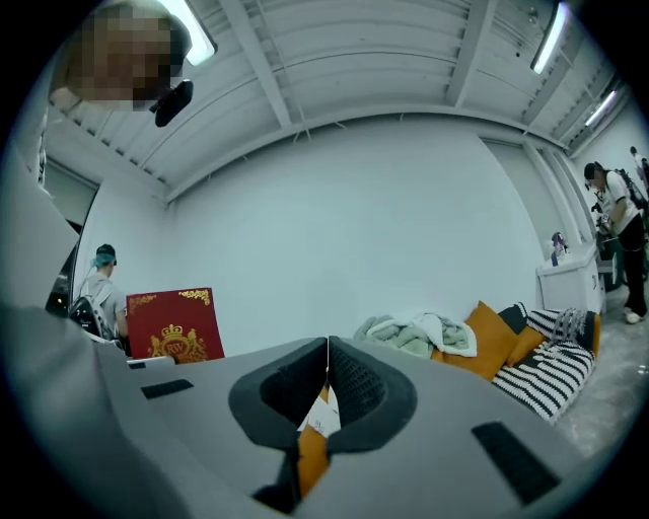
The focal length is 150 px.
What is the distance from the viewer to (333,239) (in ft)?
3.617

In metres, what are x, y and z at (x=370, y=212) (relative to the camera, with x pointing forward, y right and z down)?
(1.097, 0.332, -0.360)

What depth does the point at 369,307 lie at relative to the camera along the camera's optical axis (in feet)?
3.147

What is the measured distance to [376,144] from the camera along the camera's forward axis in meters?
1.232

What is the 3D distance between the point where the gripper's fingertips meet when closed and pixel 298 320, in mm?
1005

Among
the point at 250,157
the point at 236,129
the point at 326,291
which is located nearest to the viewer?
the point at 326,291

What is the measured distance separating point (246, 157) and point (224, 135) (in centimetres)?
36.5

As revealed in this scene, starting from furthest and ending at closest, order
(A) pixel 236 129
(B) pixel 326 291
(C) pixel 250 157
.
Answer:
(C) pixel 250 157, (A) pixel 236 129, (B) pixel 326 291

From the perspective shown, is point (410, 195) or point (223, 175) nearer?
point (410, 195)

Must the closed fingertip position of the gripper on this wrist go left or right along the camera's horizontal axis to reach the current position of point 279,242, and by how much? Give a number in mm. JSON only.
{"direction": "left", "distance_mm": 363}

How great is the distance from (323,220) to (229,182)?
126.4cm

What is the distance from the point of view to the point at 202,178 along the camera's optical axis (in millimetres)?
1506

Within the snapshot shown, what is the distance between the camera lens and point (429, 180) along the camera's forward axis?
1.067 m

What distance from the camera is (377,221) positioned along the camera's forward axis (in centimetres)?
107.3

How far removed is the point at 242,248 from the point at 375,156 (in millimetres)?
1442

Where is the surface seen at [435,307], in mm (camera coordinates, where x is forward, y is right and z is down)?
(875, 728, 315)

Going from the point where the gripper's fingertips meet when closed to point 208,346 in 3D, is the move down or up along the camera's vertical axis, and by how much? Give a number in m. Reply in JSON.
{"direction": "down", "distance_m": 0.108}

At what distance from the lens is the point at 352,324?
37.60 inches

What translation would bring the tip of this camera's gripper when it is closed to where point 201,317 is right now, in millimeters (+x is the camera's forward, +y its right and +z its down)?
(126, -228, 55)

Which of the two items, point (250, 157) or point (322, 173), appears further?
point (250, 157)

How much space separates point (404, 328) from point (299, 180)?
1385mm

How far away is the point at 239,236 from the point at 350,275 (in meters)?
1.021

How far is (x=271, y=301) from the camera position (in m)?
1.088

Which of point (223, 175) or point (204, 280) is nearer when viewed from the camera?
point (204, 280)

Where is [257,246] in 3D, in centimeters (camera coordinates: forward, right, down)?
(121.1, -57.5, -11.3)

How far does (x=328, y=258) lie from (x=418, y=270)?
629mm

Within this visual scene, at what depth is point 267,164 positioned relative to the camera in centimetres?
140.9
